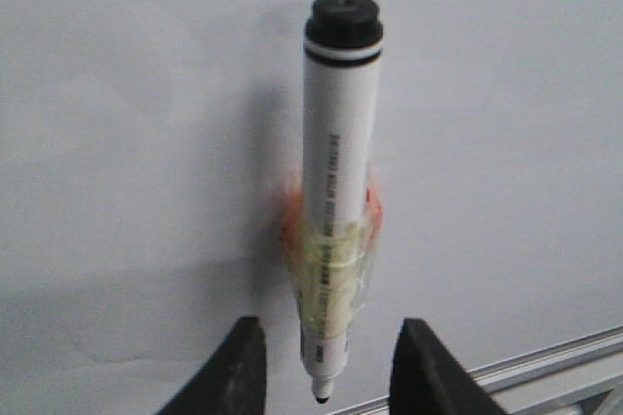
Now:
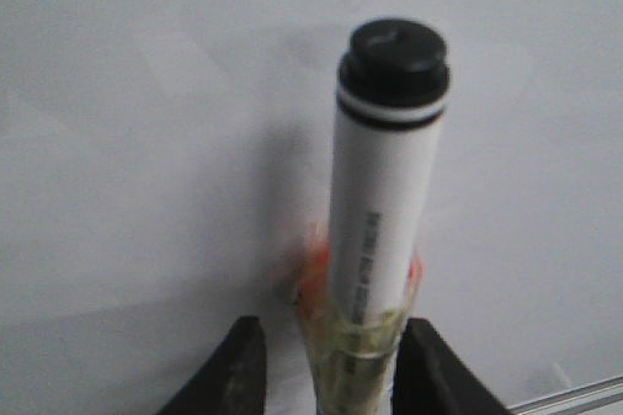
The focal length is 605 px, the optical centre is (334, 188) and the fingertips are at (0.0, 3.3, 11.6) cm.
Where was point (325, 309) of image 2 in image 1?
[303, 230]
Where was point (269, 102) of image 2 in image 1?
[253, 65]
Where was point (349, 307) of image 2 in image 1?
[320, 221]
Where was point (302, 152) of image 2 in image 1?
[280, 107]
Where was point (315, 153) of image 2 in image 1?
[291, 107]
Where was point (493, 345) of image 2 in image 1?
[452, 300]
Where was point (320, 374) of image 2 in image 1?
[302, 295]
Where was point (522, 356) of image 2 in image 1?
[480, 313]
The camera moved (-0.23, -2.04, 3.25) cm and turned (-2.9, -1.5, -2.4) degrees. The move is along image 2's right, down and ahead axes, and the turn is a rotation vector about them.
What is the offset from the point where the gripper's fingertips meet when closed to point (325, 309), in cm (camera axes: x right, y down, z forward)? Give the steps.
Match in image 1: (303, 230)
Lens distortion: small
Without the rotation = (303, 230) rotated by (2.9, 1.5, 2.4) degrees = (318, 198)
Parallax in y = 198 - 309 = -111 px
Pixels from centre = 198 - 188 = 10 px
Depth = (focal length * move down - pixels from centre * move ahead) / parallax = (605 * (-2.04) - 10 * 3.25) / (-111) = (-1234.2 - 32.5) / (-111) = -1266.7 / (-111) = 11.4 cm
Right of the camera = (x - centre x) * depth / focal length = (325 - 334) * 11.4 / 605 = -0.2 cm
Down from the camera = (y - centre y) * depth / focal length = (309 - 188) * 11.4 / 605 = 2.3 cm
Offset = (right, down, depth) - fingertips = (-0.2, 2.3, 11.4) - (0.0, 3.3, 11.6) = (-0.2, -1.0, -0.2) cm
Is that point where the fingertips would close? maybe
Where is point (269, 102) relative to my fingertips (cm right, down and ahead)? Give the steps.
Match in image 1: (253, 65)
Lens distortion: small
Without the rotation = (253, 65) rotated by (2.9, 1.5, 2.4) degrees = (274, 30)
Parallax in y = 30 - 102 = -72 px
Pixels from centre = 30 - 188 = -158 px
Depth = (focal length * move down - pixels from centre * move ahead) / parallax = (605 * (-2.04) - (-158) * 3.25) / (-72) = (-1234.2 - (-513.5)) / (-72) = -720.7 / (-72) = 10.0 cm
Right of the camera = (x - centre x) * depth / focal length = (269 - 334) * 10.0 / 605 = -1.1 cm
Down from the camera = (y - centre y) * depth / focal length = (102 - 188) * 10.0 / 605 = -1.4 cm
Offset = (right, down, depth) - fingertips = (-1.1, -1.4, 10.0) - (0.0, 3.3, 11.6) = (-1.1, -4.7, -1.6) cm
Is that point where the fingertips would close? no
